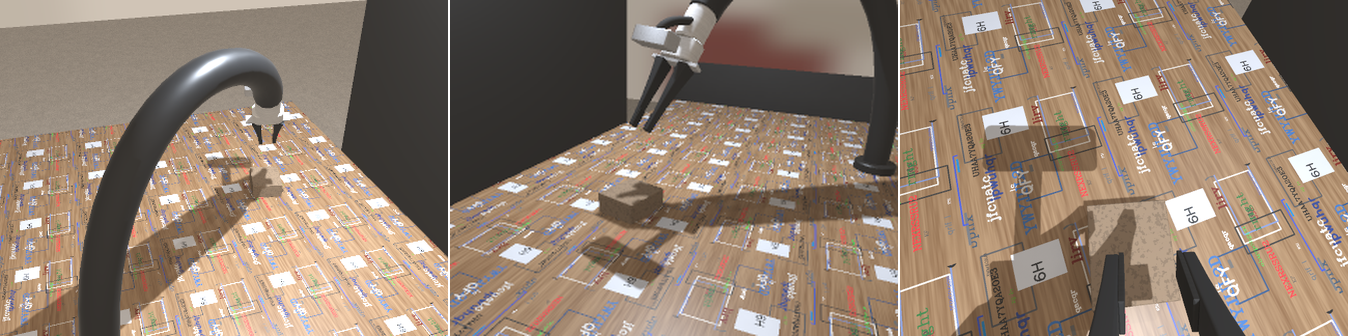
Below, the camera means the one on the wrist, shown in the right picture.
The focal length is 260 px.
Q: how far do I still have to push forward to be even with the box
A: ~94 mm
